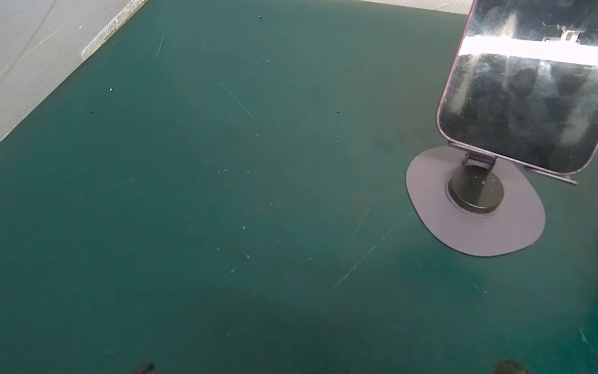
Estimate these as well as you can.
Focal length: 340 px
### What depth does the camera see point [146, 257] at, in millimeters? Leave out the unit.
199

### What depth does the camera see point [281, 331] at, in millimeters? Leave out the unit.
170

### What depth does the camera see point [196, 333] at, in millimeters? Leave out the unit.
172

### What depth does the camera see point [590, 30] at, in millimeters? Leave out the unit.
135

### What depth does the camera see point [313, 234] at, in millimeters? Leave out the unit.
202

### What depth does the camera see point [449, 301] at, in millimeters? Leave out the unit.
174

